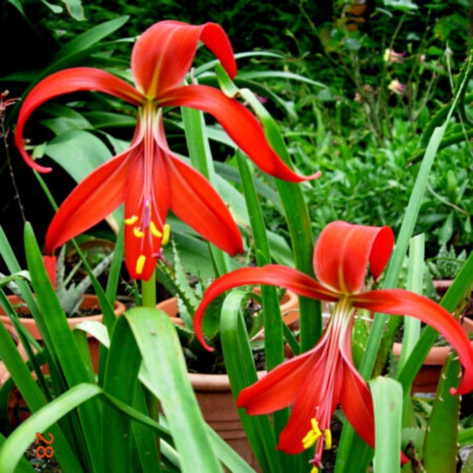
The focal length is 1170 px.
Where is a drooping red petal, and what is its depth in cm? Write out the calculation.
Pixel: (234, 126)
Edge pixels: (177, 88), (305, 180)
Span in the image = √((305 - 177)² + (180 - 88)²) = 158 px
Actual span ≈ 6.0 cm
Distance from the camera = focal length · actual span / span in the image = 1170 · 6.0 / 158 = 44.4 cm
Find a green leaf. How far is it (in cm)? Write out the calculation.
Pixel: (62, 344)
Edge pixels: (24, 226), (100, 463)
Span in the image = √((100 - 24)² + (463 - 226)²) = 249 px
Actual span ≈ 10.7 cm
Distance from the camera = focal length · actual span / span in the image = 1170 · 10.7 / 249 = 50.3 cm
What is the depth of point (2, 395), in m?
0.617
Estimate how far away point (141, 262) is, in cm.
45.0
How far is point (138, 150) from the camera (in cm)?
46.6
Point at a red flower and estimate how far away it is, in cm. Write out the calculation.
Pixel: (152, 151)
Edge pixels: (131, 273), (192, 25)
Span in the image = √((192 - 131)² + (273 - 25)²) = 255 px
Actual span ≈ 9.9 cm
Distance from the camera = focal length · actual span / span in the image = 1170 · 9.9 / 255 = 45.4 cm
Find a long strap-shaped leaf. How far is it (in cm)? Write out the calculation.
Pixel: (291, 213)
Edge pixels: (220, 67), (315, 344)
Span in the image = √((315 - 220)² + (344 - 67)²) = 293 px
Actual span ≈ 12.7 cm
Distance from the camera = focal length · actual span / span in the image = 1170 · 12.7 / 293 = 50.7 cm
